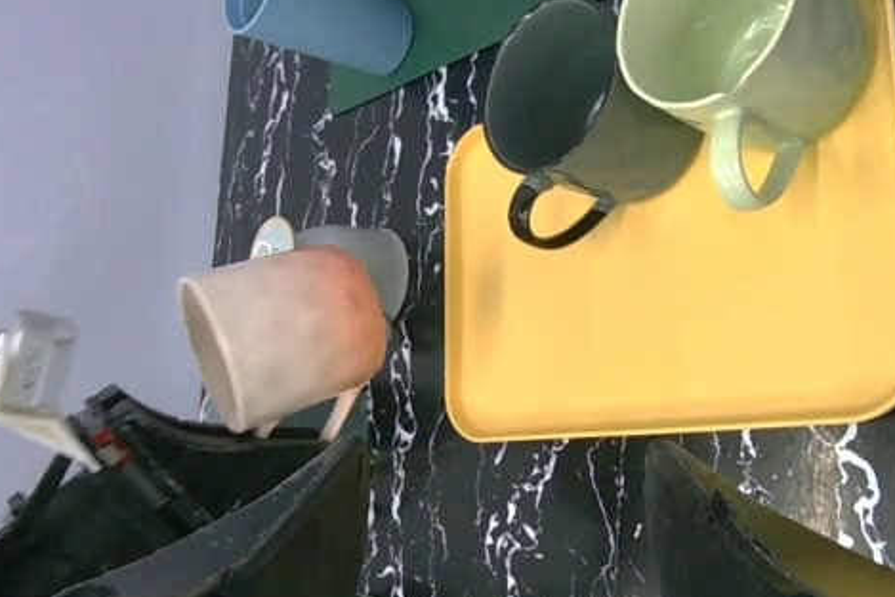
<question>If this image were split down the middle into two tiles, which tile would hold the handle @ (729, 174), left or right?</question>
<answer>Right</answer>
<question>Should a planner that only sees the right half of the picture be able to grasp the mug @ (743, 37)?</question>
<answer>Yes</answer>
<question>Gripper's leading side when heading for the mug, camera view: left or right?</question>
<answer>Right</answer>
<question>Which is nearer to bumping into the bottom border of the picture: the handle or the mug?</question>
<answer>The handle</answer>
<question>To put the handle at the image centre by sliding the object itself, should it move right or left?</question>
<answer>Left</answer>
